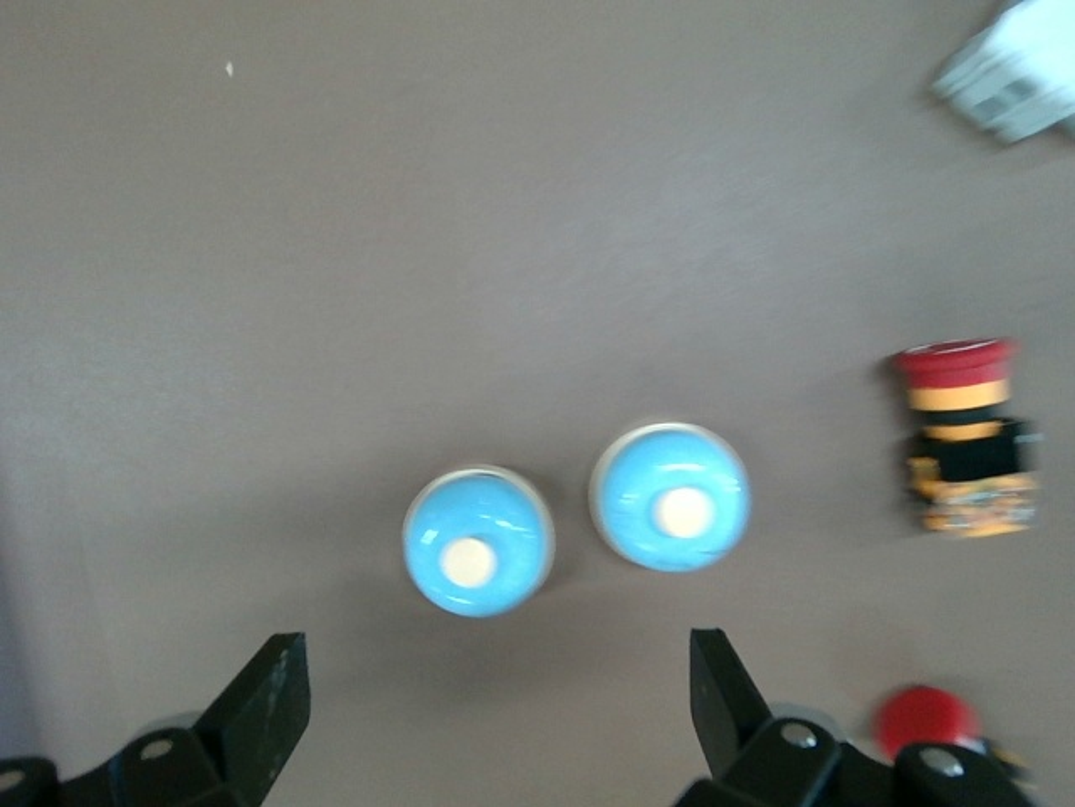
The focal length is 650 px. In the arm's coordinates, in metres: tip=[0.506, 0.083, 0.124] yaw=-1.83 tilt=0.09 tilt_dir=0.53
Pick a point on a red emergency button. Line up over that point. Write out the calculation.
Red emergency button: pixel (919, 713)
Where the gripper would land: (526, 546)
Error right in the picture ≈ 0.163 m
Error up in the picture ≈ -0.078 m
Picture right, in the arm's axes = (cos(yaw), sin(yaw)) = (cos(-1.83), sin(-1.83)) = (-0.256, -0.967)
Picture up, in the arm's axes = (-sin(yaw), cos(yaw)) = (0.967, -0.256)
Move = error right · picture right + error up · picture up = 0.163 · (-0.256, -0.967) + (-0.078) · (0.967, -0.256) = (-0.117, -0.138) m
New position = tip + move = (0.506, 0.083) + (-0.117, -0.138) = (0.389, -0.055) m
Distance to move = √((-0.117)² + (-0.138)²) = 0.181 m
Lined up before moving (within 0.02 m)? 0.181 ≥ 0.02, so no
